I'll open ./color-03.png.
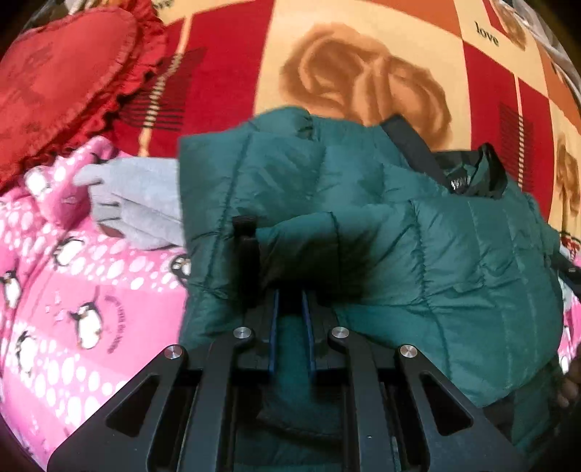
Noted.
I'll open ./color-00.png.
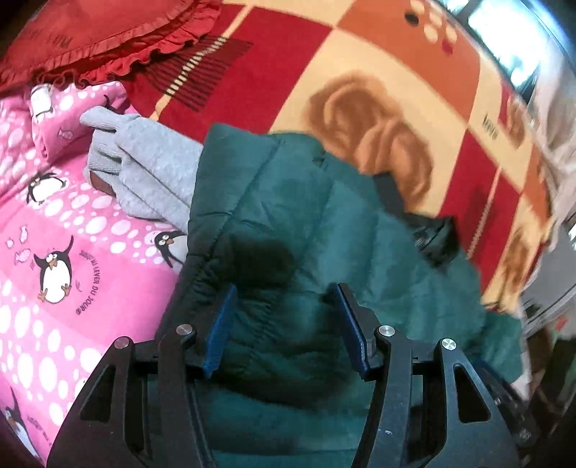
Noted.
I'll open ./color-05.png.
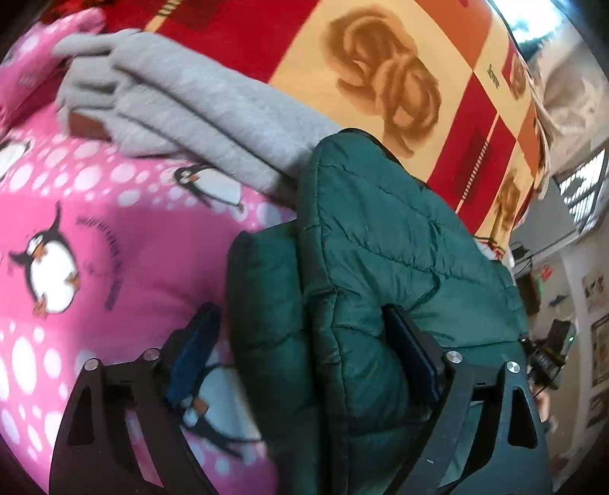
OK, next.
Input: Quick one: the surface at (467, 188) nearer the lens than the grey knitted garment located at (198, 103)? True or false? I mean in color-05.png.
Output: false
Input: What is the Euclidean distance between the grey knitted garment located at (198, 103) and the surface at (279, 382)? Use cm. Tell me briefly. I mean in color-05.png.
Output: 15.1 cm or so.
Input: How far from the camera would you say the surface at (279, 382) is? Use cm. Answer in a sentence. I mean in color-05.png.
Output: I'd say 7.7 cm.
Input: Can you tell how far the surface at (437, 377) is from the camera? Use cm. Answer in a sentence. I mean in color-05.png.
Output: The camera is 6.4 cm from the surface at (437, 377).
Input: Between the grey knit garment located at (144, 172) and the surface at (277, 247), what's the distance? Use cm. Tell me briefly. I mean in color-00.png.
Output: Around 12.8 cm, point to point.
